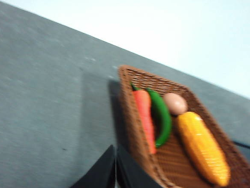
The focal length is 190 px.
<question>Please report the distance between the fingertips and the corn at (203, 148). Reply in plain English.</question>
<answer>Something like 242 millimetres.</answer>
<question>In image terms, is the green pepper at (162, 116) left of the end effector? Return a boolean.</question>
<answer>False</answer>
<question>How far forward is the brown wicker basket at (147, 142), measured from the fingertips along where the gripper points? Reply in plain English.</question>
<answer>Looks like 102 millimetres.</answer>
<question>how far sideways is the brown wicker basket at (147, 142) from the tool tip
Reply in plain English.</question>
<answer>Best guess: 37 millimetres to the right.</answer>
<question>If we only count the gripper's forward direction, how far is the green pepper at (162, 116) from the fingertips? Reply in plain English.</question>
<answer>230 millimetres in the pointing direction.</answer>
